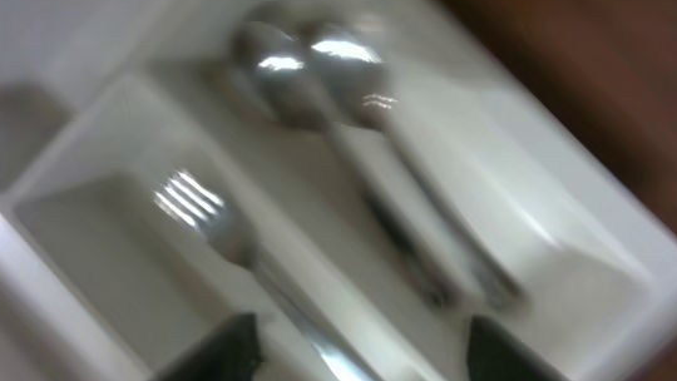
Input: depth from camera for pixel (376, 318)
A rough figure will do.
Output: 205 mm
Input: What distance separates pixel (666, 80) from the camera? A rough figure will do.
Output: 210 mm
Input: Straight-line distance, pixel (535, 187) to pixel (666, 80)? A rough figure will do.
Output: 111 mm
